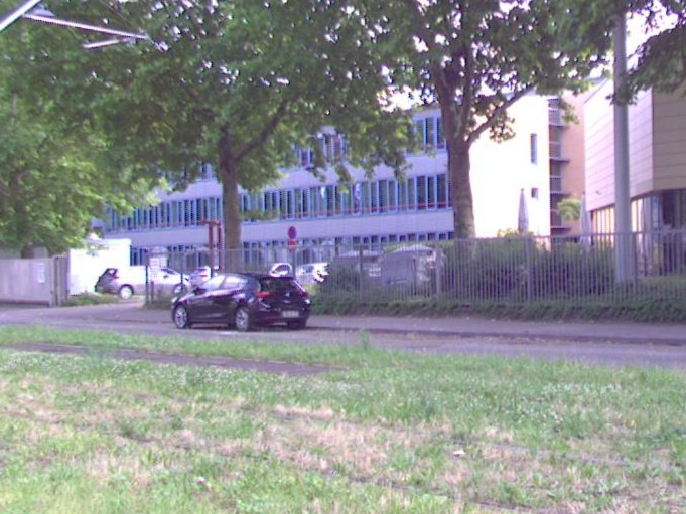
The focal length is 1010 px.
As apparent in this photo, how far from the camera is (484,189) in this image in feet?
184

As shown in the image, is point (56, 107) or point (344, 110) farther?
point (56, 107)

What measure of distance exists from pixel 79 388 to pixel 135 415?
290cm

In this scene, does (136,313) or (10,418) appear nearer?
(10,418)

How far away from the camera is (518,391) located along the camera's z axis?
10348 millimetres

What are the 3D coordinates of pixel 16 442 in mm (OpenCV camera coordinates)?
(-2628, 1486, 8780)

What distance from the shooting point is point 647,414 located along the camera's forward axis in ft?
26.4

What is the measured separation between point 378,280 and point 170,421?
21.7 meters

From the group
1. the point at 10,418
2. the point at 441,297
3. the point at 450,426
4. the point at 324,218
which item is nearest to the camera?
the point at 450,426

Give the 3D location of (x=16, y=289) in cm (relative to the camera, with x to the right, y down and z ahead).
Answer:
(-1345, 134, 4498)

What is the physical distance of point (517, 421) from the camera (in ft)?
28.4

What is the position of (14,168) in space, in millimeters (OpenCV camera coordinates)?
(-13178, -3526, 43829)

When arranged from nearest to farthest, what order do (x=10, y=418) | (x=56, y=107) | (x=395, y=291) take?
1. (x=10, y=418)
2. (x=395, y=291)
3. (x=56, y=107)

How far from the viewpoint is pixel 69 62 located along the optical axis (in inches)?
1257

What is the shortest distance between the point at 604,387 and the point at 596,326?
12.1 metres

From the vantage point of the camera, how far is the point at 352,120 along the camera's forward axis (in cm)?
3019

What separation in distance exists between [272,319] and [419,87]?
10.1m

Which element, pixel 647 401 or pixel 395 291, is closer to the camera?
pixel 647 401

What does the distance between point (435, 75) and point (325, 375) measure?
1587 centimetres

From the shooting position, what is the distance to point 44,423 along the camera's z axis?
1008cm

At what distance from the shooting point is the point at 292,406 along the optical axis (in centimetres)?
1006

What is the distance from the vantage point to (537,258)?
24.7 metres

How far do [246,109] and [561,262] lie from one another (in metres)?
15.1
